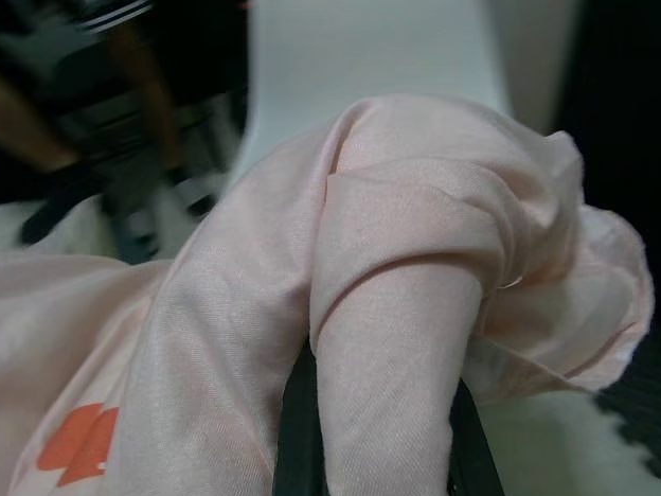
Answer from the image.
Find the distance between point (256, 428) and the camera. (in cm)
Close to 7.8 cm.
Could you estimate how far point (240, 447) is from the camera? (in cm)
7.6 cm, roughly.
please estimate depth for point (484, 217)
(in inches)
Roughly 2.9 in.
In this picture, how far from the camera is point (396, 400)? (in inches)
2.4 in, roughly.
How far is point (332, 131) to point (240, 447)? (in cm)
Around 7.9 cm.
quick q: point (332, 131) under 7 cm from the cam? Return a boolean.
False
